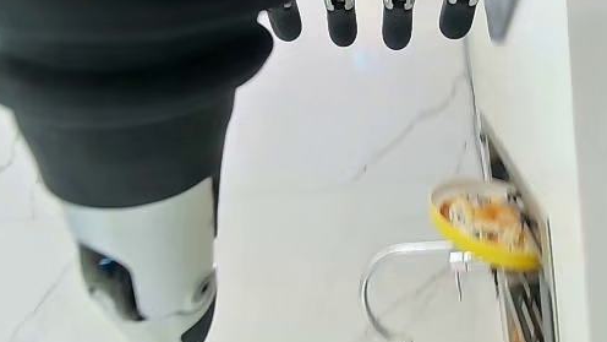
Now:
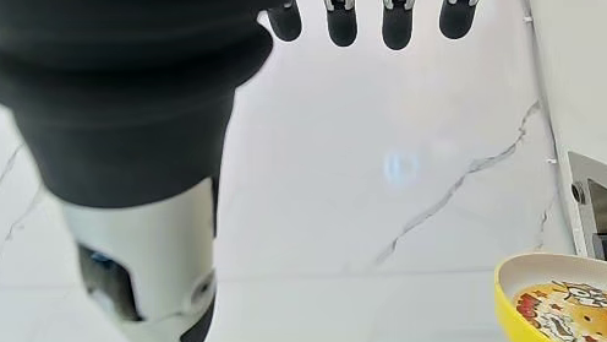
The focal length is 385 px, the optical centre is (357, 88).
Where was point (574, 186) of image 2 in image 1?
[481, 135]
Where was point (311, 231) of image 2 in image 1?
[304, 161]
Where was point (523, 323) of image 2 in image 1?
[440, 219]
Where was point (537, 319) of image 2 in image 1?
[449, 214]
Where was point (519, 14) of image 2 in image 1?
hidden
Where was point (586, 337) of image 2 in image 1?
[468, 223]
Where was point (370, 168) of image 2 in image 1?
[347, 117]
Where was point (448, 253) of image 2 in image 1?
[401, 171]
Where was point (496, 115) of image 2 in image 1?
[437, 80]
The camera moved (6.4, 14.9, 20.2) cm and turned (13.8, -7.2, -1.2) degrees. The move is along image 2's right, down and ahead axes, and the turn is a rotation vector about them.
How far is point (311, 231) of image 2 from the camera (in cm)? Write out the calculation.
In image 1: (304, 161)
Lens distortion: small
With the camera's turn undone = (304, 161) rotated by (-13.8, 7.2, 1.2) degrees = (348, 262)
Shift in x = 348 − 311 = 37 px
Pixels from centre = 348 − 357 = -9 px
Depth = (focal length × move right − pixels from centre × move ahead) ÷ shift = (385 × 6.4 − (-9) × 20.2) ÷ 37 = (2464 − (-181.8)) ÷ 37 = 2645.8 ÷ 37 = 71.5 cm
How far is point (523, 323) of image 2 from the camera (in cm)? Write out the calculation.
In image 1: (440, 219)
Lens distortion: small
With the camera's turn undone = (440, 219) rotated by (-13.8, 7.2, 1.2) degrees = (502, 345)
Shift in y = 345 − 323 = 22 px
Pixels from centre = 345 − 88 = 257 px
Depth = (focal length × move down − pixels from centre × move ahead) ÷ shift = (385 × 14.9 − 257 × 20.2) ÷ 22 = (5736.5 − 5191.4) ÷ 22 = 545.1 ÷ 22 = 24.8 cm
